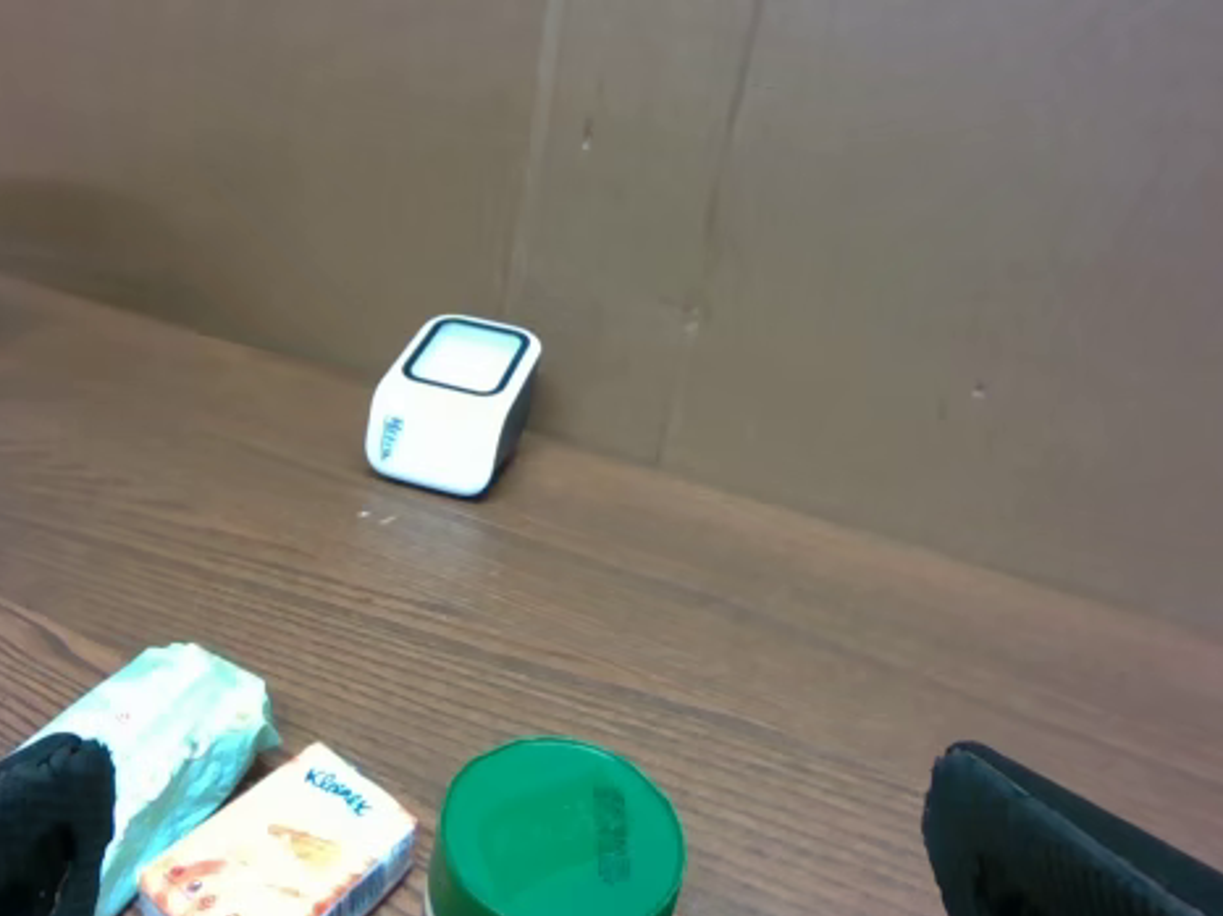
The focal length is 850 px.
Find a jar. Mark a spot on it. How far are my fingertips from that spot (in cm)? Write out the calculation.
Where the fingertips would meet: at (520, 782), depth ≈ 9.5 cm
Jar: at (557, 854), depth ≈ 21.4 cm
Ahead = object depth - fingertip depth = 21.4 - 9.5 = 11.9 cm
Right of the fingertips ≈ 0.9 cm
Down from the fingertips ≈ 6.2 cm
Straight-line distance = √(ahead² + right² + down²) = √(11.9² + 0.9² + 6.2²) = 13.4 cm
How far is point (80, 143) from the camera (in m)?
0.809
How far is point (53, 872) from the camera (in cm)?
8.5
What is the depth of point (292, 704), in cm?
36.7
